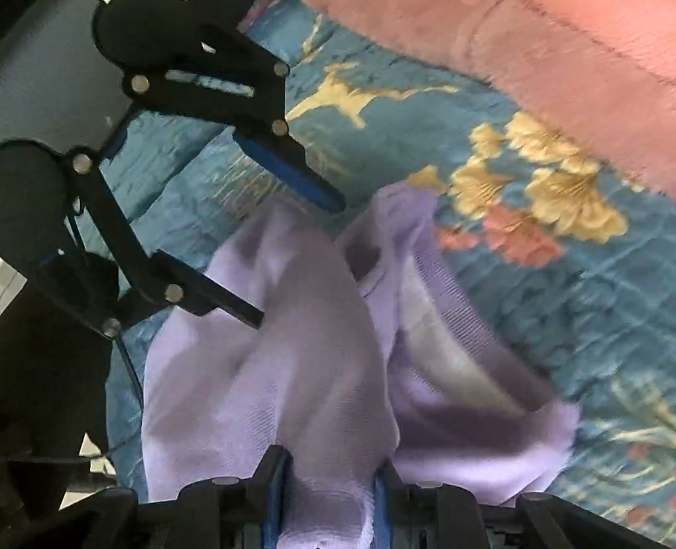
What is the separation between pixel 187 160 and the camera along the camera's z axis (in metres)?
0.525

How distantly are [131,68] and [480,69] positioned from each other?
0.223 metres

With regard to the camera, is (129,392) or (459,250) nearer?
(459,250)

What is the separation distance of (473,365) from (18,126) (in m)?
0.209

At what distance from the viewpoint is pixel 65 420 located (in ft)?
1.270

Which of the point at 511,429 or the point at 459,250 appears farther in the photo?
the point at 459,250

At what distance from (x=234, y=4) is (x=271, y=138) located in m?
0.414

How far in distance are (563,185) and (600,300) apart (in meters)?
0.072

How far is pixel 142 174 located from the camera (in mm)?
541

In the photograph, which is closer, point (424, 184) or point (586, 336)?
point (586, 336)

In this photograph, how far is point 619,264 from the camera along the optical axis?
0.213 m

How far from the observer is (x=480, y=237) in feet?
0.837

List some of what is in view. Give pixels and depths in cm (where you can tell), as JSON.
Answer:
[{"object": "purple sweater", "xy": [303, 362]}, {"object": "fluffy pink garment", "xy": [661, 57], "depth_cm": 19.0}, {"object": "blue quilt", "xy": [661, 335], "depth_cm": 18.8}]

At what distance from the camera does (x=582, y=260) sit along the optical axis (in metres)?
0.223

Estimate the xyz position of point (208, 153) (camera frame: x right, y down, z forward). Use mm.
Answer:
(-122, -118, 448)

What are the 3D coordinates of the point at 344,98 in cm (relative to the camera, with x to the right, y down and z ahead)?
(0.6, -14.2, 37.6)

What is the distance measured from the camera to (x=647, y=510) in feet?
0.513

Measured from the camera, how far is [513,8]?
256mm
